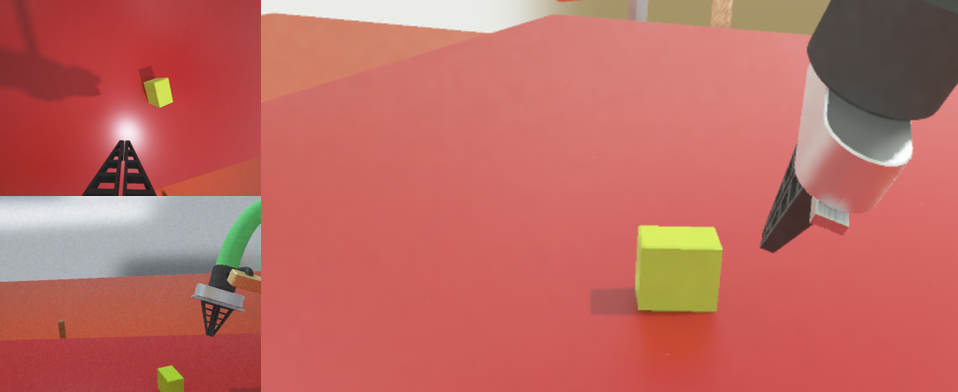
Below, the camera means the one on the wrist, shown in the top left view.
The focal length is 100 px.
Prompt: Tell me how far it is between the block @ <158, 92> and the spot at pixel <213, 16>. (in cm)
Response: about 28.0 cm

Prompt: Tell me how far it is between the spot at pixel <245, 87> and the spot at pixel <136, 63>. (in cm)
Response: about 42.1 cm

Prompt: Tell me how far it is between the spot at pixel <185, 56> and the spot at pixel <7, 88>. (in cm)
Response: about 37.0 cm

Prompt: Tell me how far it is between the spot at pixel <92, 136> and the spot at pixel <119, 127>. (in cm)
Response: about 6.2 cm

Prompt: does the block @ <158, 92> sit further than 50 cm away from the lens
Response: no

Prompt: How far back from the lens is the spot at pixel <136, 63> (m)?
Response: about 0.228 m

